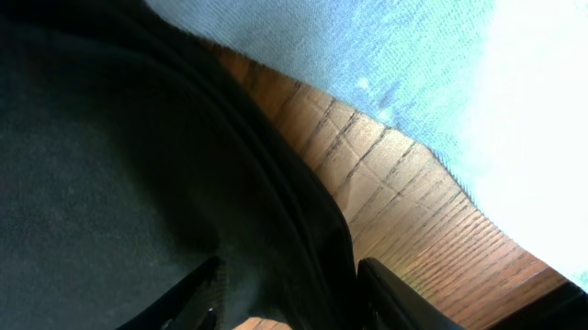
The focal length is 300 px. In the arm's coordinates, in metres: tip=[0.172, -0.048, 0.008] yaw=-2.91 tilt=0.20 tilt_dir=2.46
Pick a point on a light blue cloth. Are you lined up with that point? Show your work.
Light blue cloth: at (462, 70)
Where the gripper would land: (288, 255)
Error right in the image ~ 0.049 m
Error up in the image ~ 0.058 m
Image right, in the arm's axes = (cos(yaw), sin(yaw)) = (cos(-2.91), sin(-2.91)) = (-0.973, -0.230)
Image up, in the arm's axes = (-sin(yaw), cos(yaw)) = (0.230, -0.973)
Move = error right * image right + error up * image up = 0.049 * (-0.973, -0.230) + 0.058 * (0.230, -0.973) = (-0.034, -0.068) m
Target = tip + move = (0.172, -0.048) + (-0.034, -0.068) = (0.138, -0.116) m
Distance to move = sqrt((-0.034)**2 + (-0.068)**2) = 0.076 m
Lined up (within 0.02 m)? 0.076 >= 0.02, so no
